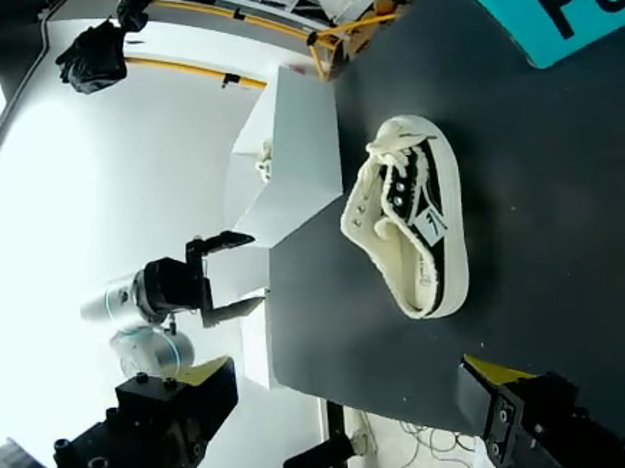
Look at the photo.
The physical width of the shoe at (411, 214) comes out to 0.137 metres.
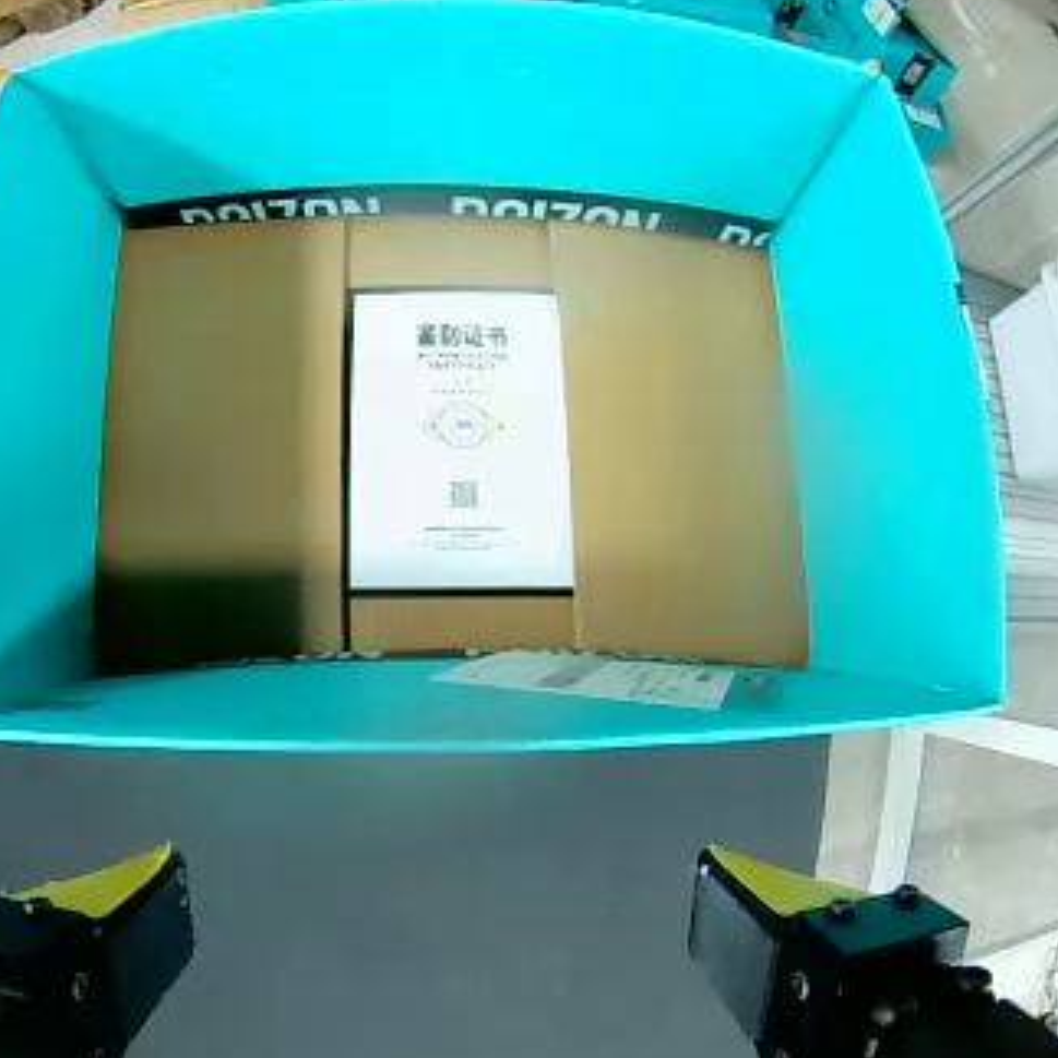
The physical width of the printed sheet at (460, 434) comes out to 0.114 metres.
